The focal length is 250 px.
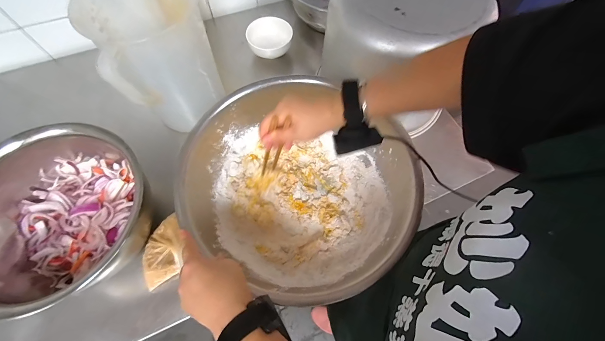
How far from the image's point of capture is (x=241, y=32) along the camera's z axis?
741 millimetres

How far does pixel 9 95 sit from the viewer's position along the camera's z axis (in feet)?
2.116

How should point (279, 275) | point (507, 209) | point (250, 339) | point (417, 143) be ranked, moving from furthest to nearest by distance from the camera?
1. point (417, 143)
2. point (279, 275)
3. point (250, 339)
4. point (507, 209)

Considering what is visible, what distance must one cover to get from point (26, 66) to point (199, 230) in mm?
740

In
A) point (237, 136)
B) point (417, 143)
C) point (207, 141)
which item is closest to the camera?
point (207, 141)

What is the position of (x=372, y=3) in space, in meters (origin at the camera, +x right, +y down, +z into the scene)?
(0.118, -0.282, 0.431)

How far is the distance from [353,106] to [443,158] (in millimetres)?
352

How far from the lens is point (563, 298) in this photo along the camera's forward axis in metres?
0.154

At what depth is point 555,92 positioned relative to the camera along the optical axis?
0.222m

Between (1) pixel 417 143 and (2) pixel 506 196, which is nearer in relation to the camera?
(2) pixel 506 196

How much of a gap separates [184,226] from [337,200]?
11.28 inches

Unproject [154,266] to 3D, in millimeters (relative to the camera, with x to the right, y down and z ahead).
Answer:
(-258, 166, 444)

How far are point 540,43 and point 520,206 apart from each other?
14.2 centimetres

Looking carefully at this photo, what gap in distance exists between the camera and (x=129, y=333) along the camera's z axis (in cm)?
47.2

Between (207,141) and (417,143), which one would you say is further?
(417,143)

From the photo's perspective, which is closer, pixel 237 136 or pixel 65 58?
pixel 237 136

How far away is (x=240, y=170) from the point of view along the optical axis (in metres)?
0.548

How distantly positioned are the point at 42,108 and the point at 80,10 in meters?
0.363

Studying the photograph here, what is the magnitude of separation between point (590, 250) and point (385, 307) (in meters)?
0.291

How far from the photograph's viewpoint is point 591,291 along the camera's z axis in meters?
0.148

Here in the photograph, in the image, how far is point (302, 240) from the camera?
0.500 m

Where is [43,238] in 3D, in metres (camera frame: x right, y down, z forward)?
(-0.474, 0.124, 0.466)

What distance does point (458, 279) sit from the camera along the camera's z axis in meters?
0.208
